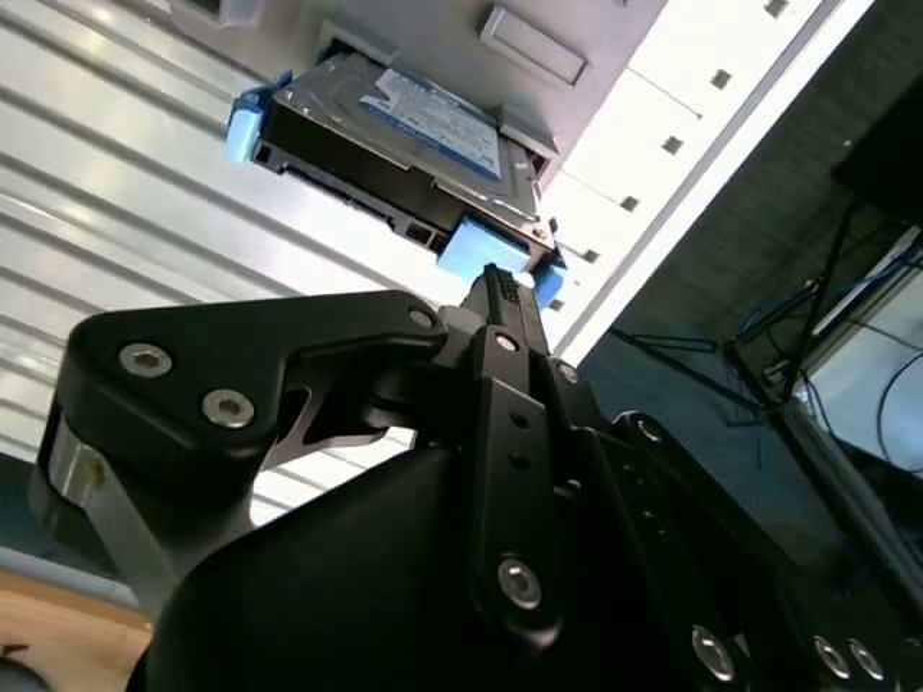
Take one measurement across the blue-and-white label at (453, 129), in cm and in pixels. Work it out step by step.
True span ≈ 5.7 cm
Endpoints: (376, 86), (498, 154)
Apparent span = √((498 - 376)² + (154 - 86)²) = 140 px
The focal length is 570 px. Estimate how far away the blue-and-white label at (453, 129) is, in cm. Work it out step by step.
Depth = focal length × true span / apparent span = 570 × 5.7 / 140 = 23.2 cm
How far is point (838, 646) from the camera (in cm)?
8.2
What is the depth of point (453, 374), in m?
0.12
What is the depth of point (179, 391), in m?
0.08
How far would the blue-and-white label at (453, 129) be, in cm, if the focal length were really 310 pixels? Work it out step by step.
Depth = focal length × true span / apparent span = 310 × 5.7 / 140 = 12.6 cm
